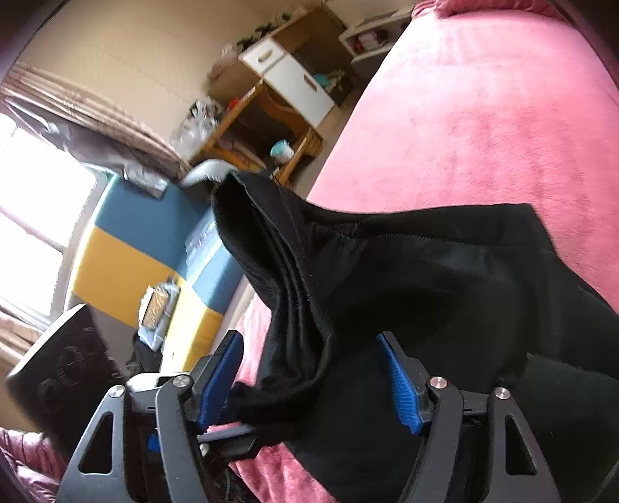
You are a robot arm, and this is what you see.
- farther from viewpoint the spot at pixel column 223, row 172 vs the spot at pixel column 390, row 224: the spot at pixel column 223, row 172
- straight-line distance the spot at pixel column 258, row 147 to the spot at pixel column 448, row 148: 131.9cm
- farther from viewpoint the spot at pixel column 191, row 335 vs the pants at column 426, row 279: the spot at pixel column 191, row 335
